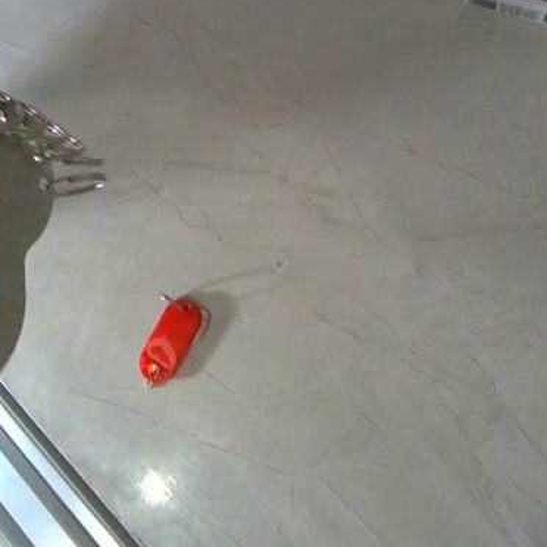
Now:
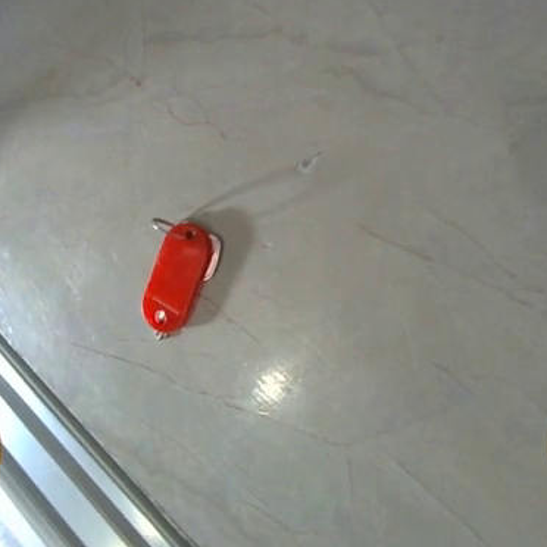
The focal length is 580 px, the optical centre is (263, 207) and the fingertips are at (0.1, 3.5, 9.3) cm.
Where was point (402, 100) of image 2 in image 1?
[349, 230]
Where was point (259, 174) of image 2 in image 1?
[244, 268]
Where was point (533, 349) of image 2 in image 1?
[423, 403]
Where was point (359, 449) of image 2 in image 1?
[300, 476]
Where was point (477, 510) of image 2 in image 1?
[382, 520]
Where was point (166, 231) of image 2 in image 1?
[167, 303]
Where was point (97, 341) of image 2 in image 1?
[92, 388]
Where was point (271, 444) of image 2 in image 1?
[231, 473]
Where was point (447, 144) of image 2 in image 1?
[376, 262]
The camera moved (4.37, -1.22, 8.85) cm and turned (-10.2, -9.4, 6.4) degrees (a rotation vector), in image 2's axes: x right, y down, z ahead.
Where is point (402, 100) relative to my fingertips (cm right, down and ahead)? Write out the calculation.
In image 1: (349, 230)
Lens distortion: small
With the camera's turn undone = (349, 230) rotated by (10.2, 9.4, -6.4) degrees = (447, 109)
Disparity in x = 447 - 402 = 45 px
Pixels from centre = 447 - 263 = 184 px
Depth = (focal length * move right - pixels from centre * move ahead) / disparity = (580 * 4.37 - 184 * 8.85) / 45 = (2534.6 - 1628.4) / 45 = 906.2 / 45 = 20.1 cm
Right of the camera = (x - centre x) * depth / focal length = (402 - 263) * 20.1 / 580 = 4.8 cm
Down from the camera = (y - centre y) * depth / focal length = (100 - 207) * 20.1 / 580 = -3.7 cm
Offset = (right, down, depth) - fingertips = (4.8, -3.7, 20.1) - (0.1, 3.5, 9.3) = (4.7, -7.2, 10.8) cm
Between the fingers? no
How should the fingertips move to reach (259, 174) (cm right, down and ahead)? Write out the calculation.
In image 1: (244, 268)
Lens distortion: small
With the camera's turn undone = (244, 268) rotated by (10.2, 9.4, -6.4) degrees = (341, 161)
Disparity in x = 341 - 259 = 82 px
Pixels from centre = 341 - 263 = 78 px
Depth = (focal length * move right - pixels from centre * move ahead) / disparity = (580 * 4.37 - 78 * 8.85) / 82 = (2534.6 - 690.3) / 82 = 1844.3 / 82 = 22.5 cm
Right of the camera = (x - centre x) * depth / focal length = (259 - 263) * 22.5 / 580 = -0.2 cm
Down from the camera = (y - centre y) * depth / focal length = (174 - 207) * 22.5 / 580 = -1.3 cm
Offset = (right, down, depth) - fingertips = (-0.2, -1.3, 22.5) - (0.1, 3.5, 9.3) = (-0.3, -4.8, 13.2) cm
Between the fingers? no
